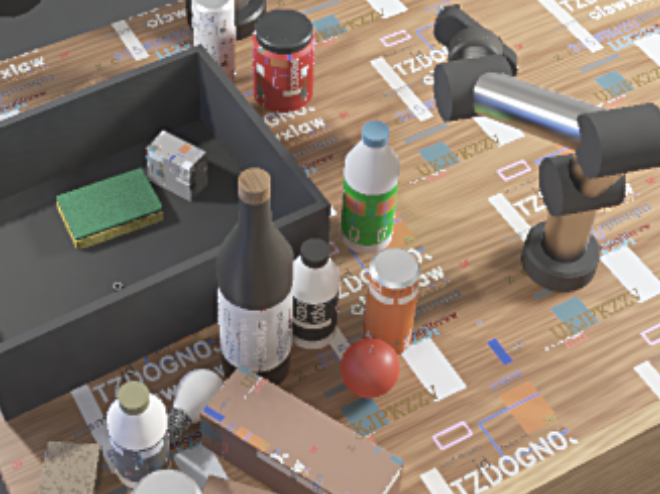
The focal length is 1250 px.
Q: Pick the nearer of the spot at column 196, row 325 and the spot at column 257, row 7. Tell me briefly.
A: The spot at column 196, row 325.
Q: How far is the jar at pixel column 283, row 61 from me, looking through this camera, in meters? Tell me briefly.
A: Depth: 1.54 metres.
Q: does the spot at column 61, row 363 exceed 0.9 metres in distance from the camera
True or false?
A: True
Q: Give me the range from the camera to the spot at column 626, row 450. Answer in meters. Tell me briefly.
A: That's 1.22 metres.
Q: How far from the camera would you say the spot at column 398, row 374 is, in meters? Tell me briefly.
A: I'd say 1.33 metres.
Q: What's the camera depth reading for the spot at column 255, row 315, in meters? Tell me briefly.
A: The spot at column 255, row 315 sits about 1.24 metres away.
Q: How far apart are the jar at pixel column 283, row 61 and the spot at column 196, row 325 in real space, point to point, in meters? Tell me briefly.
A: Around 0.36 metres, point to point.
